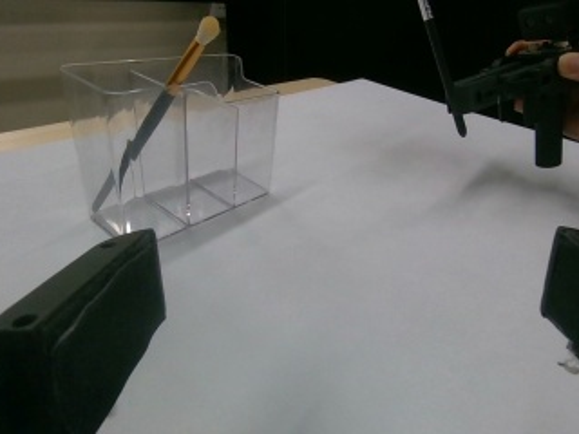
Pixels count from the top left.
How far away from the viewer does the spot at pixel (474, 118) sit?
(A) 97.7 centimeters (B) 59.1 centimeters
(B)
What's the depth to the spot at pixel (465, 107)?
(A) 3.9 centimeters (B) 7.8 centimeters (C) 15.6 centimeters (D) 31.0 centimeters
(D)
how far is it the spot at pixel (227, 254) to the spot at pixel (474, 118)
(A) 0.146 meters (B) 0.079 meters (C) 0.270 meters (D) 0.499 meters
(D)
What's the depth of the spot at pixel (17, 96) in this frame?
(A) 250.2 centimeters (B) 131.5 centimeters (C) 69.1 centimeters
(B)
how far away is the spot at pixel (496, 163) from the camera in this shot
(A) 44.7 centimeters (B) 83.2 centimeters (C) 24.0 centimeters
(A)
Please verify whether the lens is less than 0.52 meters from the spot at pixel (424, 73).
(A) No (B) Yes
(A)
